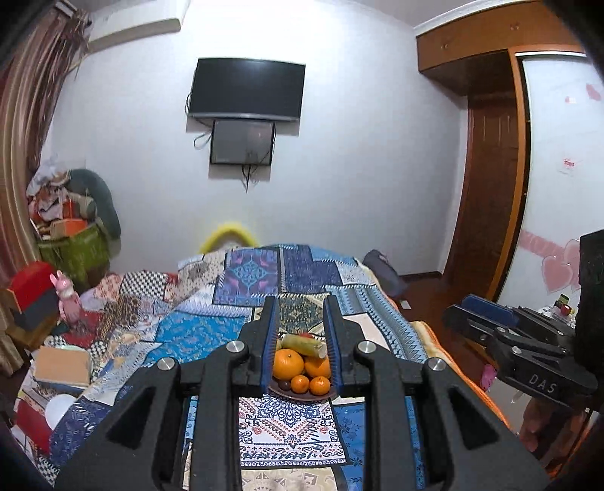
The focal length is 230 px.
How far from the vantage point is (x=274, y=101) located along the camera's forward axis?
1.28 metres

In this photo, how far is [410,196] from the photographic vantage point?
185.9cm

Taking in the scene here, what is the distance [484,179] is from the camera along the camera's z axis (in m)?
1.62

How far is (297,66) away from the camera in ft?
4.03

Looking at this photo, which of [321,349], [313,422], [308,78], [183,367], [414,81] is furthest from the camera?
[414,81]

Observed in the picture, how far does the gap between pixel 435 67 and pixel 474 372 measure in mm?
2309

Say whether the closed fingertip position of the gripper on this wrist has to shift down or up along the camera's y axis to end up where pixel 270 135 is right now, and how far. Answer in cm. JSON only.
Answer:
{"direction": "up", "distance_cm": 72.2}

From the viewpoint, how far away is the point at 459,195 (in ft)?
6.41

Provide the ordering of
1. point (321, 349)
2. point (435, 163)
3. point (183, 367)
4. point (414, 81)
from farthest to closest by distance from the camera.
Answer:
point (435, 163) > point (414, 81) > point (321, 349) > point (183, 367)

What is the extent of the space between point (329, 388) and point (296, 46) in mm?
1878

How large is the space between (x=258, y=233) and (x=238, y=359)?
1587mm

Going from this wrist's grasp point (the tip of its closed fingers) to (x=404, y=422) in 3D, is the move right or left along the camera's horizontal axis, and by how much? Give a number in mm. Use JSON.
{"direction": "right", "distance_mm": 27}

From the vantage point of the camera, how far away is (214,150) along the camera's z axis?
1288 millimetres

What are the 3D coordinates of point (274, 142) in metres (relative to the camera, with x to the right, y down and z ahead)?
(-0.192, -0.677, 1.440)

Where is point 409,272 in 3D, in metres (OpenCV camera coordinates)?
(1.073, 0.288, 2.171)

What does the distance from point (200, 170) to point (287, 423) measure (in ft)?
4.85

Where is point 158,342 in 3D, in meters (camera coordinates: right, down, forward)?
(-0.378, 0.257, 0.481)

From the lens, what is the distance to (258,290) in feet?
2.34

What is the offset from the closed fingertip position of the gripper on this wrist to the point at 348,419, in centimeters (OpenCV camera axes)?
(8.1, 27.3, 18.7)

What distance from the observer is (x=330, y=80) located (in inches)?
53.97

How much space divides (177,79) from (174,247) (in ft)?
3.94

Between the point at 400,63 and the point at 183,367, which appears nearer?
the point at 183,367

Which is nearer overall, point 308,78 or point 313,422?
point 313,422

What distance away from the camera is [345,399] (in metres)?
0.37

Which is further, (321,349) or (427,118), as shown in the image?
(427,118)

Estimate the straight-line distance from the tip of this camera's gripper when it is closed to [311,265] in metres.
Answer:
0.73

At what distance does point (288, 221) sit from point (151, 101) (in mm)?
1342
